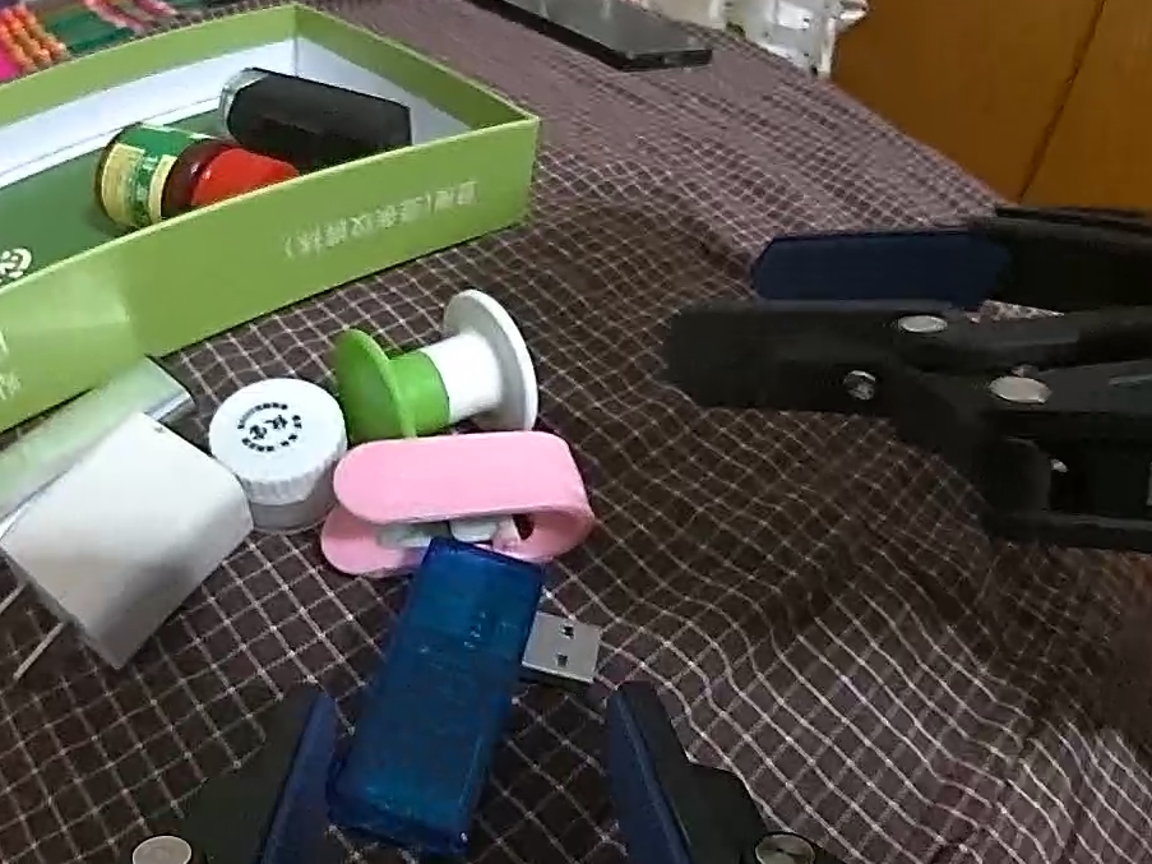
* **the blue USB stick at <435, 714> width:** 0.9 inches.
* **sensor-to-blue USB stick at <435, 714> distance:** 4.6 inches.
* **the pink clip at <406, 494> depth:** 5.3 inches.
